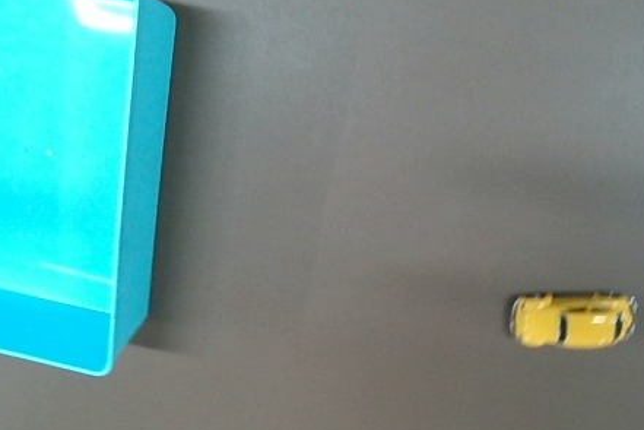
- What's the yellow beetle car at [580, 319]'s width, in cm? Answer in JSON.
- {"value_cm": 5.1}
